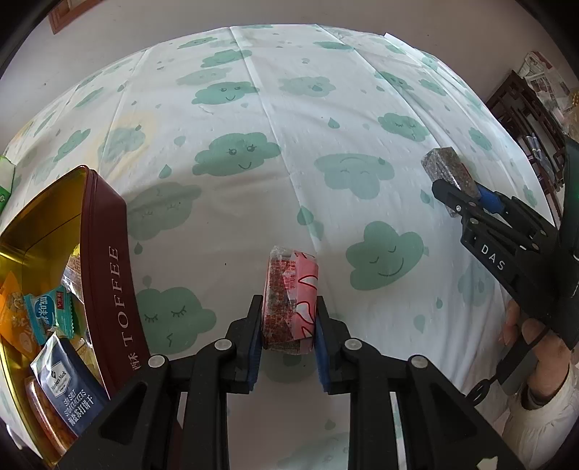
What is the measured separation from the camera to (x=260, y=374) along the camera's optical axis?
0.115 meters

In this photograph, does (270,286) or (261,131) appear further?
(261,131)

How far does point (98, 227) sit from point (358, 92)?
27.3cm

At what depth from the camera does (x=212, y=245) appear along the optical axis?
136 mm

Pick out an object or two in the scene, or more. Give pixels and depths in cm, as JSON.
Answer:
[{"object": "pink-and-red wrapped snack", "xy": [289, 300], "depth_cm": 9.8}, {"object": "dark red TOFFEE tin", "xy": [115, 274], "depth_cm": 10.3}, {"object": "cloud-print tablecloth", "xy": [253, 108], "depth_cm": 17.7}]

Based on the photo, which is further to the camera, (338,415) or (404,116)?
(404,116)

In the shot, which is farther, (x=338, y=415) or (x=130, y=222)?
(x=130, y=222)

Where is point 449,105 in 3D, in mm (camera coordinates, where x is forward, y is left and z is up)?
(236, -263, 229)

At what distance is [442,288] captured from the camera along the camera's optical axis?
14.2 centimetres

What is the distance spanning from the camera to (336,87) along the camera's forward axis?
201 mm

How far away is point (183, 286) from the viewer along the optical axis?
0.415ft

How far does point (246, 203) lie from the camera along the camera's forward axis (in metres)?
0.147

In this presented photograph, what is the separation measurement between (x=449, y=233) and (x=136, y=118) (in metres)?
0.327

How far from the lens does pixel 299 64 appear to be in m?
0.212

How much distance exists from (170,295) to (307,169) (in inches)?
5.11

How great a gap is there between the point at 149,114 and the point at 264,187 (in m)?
0.159

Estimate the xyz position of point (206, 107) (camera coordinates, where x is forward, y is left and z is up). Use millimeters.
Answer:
(174, 78, 132)

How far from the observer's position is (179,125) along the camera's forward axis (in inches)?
6.48
